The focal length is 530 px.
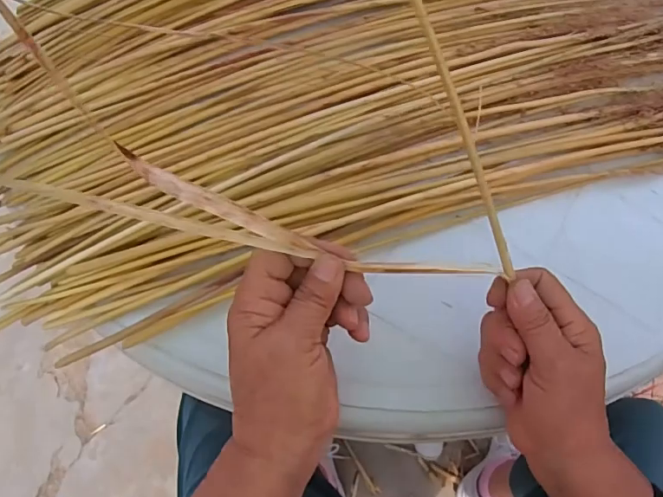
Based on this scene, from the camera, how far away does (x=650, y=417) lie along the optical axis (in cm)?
54.5

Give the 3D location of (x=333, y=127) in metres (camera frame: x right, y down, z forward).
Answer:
(0.000, -0.091, 0.393)

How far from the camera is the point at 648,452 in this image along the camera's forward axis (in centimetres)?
52.8

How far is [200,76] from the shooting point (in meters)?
0.44

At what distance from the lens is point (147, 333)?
1.114 ft

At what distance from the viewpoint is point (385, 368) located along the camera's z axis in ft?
1.11

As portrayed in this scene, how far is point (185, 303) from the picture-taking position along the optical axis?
34.2 centimetres

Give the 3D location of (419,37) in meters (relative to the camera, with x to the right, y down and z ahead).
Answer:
(0.076, -0.194, 0.454)

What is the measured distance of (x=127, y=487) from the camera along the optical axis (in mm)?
892

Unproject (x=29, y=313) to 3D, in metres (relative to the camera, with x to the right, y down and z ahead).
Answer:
(-0.227, 0.042, 0.351)

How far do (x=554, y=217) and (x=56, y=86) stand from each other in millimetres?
445

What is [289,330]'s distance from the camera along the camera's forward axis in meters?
0.25

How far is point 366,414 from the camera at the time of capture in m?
0.33
